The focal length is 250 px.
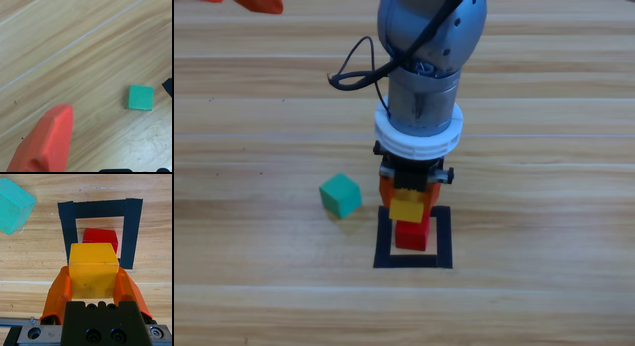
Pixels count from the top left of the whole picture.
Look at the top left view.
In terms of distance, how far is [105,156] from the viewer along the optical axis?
1.407 feet

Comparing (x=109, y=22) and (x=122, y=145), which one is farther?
(x=109, y=22)

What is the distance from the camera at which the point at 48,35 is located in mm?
467

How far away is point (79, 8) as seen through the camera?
1.545 feet

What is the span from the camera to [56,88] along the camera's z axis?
1.482 ft

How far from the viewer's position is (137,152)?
426 mm

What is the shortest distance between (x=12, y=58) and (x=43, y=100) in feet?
0.298

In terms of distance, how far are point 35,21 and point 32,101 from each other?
0.472 ft

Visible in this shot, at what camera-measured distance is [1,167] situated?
437 mm

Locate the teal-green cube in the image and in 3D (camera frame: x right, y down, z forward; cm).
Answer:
[139,98], at (8.9, 2.0, 39.9)

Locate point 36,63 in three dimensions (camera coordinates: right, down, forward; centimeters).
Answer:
(-8.5, -3.9, 46.0)

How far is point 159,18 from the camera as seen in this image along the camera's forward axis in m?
0.459

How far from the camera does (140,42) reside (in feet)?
1.492

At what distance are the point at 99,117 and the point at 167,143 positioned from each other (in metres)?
0.132

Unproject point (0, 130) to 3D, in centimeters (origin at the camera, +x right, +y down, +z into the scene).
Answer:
(-14.3, 7.7, 44.7)

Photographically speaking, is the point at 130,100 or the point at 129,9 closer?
the point at 130,100

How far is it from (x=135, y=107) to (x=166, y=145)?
10.1 centimetres

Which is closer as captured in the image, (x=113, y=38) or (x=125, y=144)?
(x=125, y=144)
